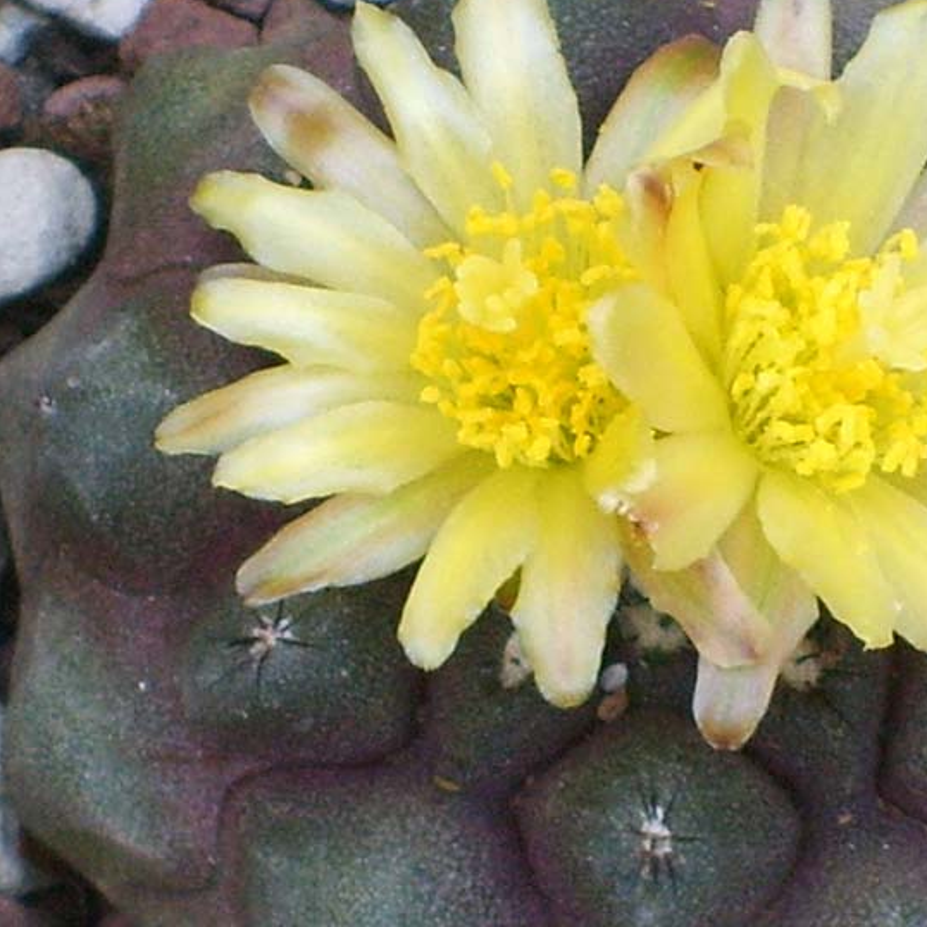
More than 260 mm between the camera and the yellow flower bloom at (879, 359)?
No
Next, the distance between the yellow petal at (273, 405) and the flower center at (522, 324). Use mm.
14
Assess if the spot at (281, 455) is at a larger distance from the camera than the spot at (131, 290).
No
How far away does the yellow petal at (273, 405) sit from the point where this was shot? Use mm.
153
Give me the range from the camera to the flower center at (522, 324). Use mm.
148
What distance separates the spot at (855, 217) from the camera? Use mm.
156
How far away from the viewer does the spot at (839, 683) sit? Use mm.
165
